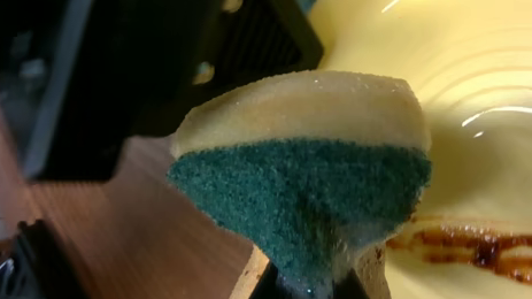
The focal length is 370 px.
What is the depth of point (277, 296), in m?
0.070
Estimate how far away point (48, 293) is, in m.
0.297
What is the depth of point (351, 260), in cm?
7.4
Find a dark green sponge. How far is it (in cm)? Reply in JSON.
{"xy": [315, 196], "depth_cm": 6.9}
